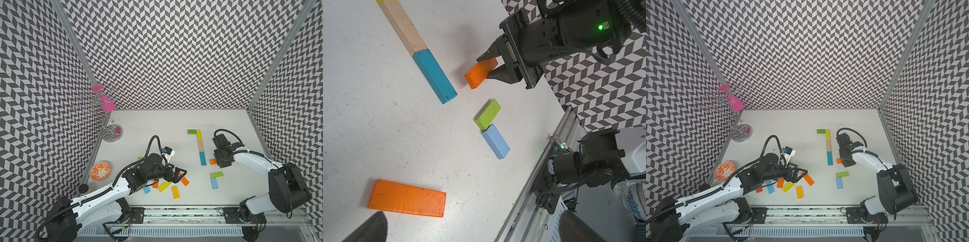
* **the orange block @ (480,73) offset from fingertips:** Right 0.030m, up 0.012m and forward 0.247m
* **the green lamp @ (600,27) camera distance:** 0.188m
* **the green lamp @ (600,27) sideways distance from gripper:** Right 0.146m
